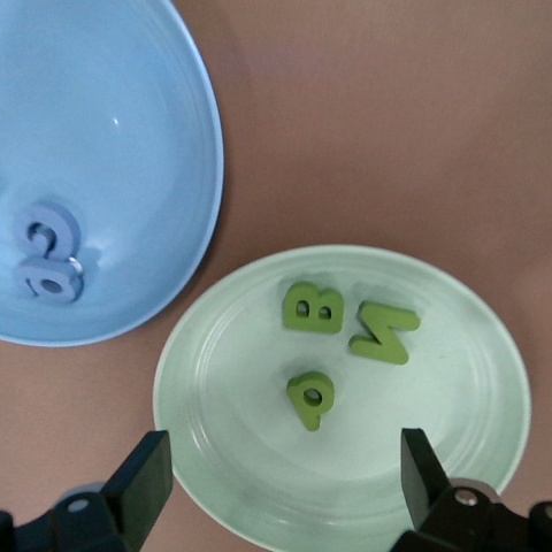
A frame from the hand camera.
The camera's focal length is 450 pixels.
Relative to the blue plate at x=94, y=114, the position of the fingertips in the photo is lower.
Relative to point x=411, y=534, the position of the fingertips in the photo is higher.
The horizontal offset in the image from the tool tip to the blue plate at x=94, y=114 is 9cm to the left.
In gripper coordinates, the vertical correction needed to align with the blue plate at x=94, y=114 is 13cm up.
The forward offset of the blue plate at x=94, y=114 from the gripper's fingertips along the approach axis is 7cm.
